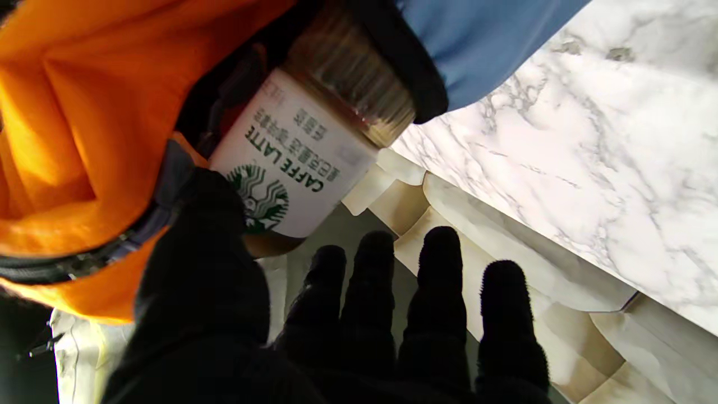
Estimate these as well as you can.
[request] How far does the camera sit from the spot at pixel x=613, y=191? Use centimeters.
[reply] 23.7
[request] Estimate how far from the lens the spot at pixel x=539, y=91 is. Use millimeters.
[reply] 215
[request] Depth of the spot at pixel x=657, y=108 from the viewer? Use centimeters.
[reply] 16.3
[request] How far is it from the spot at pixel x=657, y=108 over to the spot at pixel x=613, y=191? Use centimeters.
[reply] 9.2
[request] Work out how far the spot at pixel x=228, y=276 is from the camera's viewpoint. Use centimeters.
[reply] 6.6
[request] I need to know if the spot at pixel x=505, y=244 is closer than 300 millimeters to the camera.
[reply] No.
